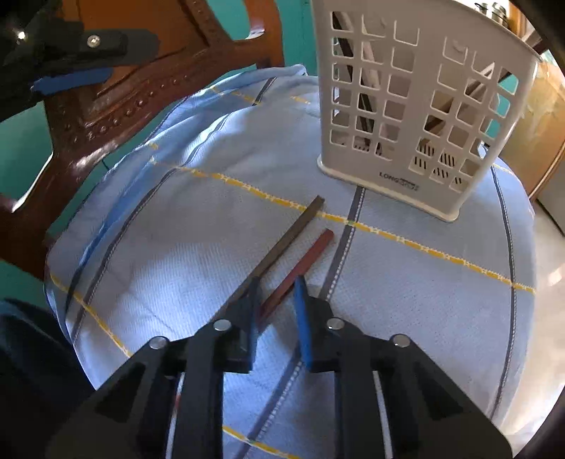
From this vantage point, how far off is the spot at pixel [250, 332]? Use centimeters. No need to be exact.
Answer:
8 centimeters
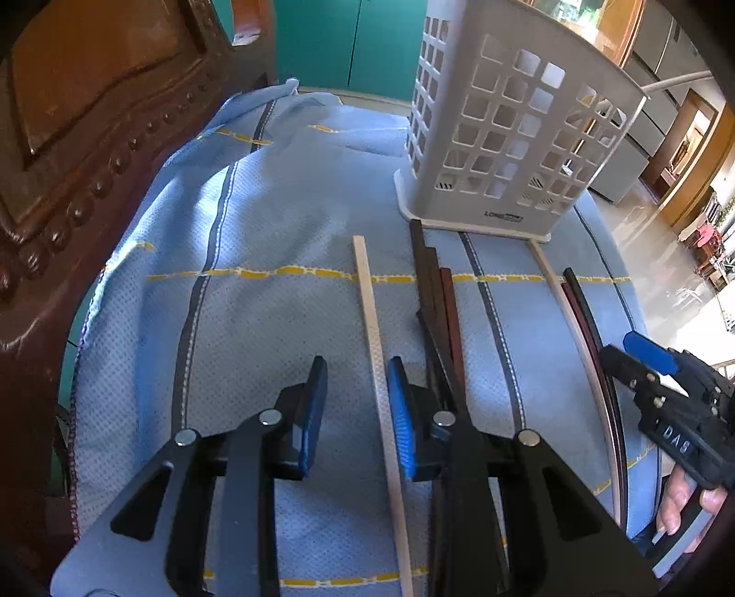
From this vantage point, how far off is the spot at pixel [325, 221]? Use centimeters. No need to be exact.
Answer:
17 centimeters
